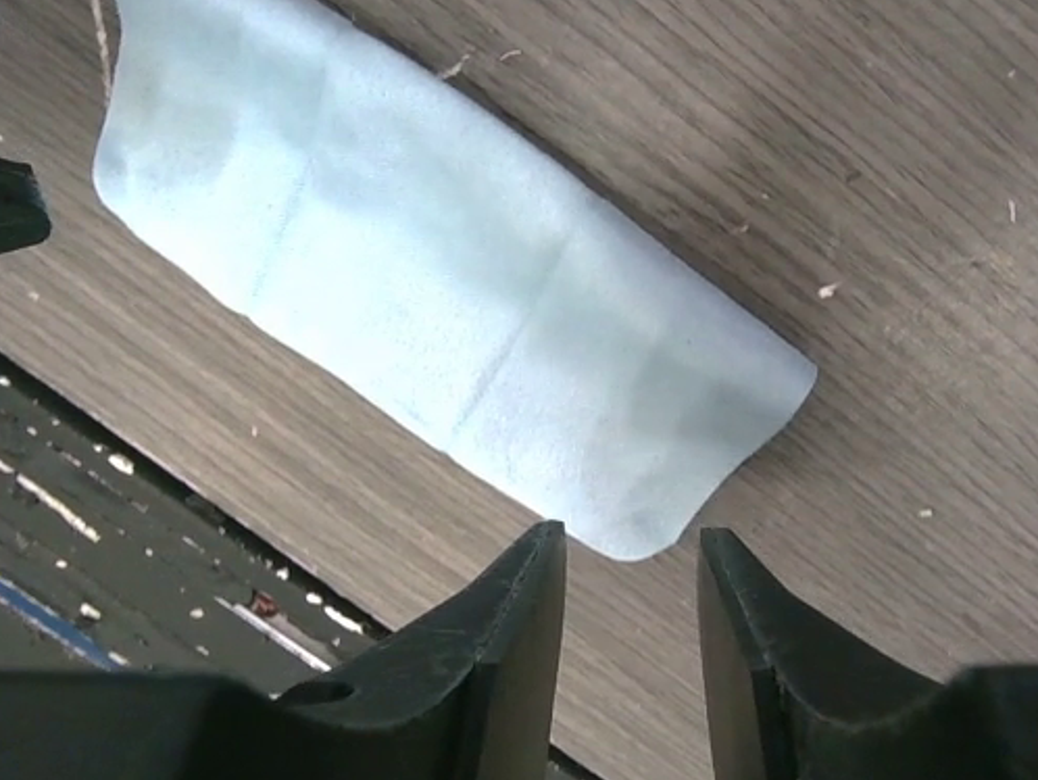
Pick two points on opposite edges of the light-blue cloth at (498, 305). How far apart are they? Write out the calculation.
Physical span ≈ 13.8 cm
Edges: (120, 48), (736, 467)
Span in pixels = sqrt((736 - 120)^2 + (467 - 48)^2) = 745 px
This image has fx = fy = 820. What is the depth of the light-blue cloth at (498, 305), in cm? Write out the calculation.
Depth = focal length * physical span / span in pixels = 820 * 13.8 / 745 = 15.2 cm
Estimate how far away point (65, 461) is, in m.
0.195
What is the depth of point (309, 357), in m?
0.172
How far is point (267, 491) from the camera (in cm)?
18.9
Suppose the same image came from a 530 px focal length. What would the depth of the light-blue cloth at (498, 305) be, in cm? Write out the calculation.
Depth = focal length * physical span / span in pixels = 530 * 13.8 / 745 = 9.8 cm
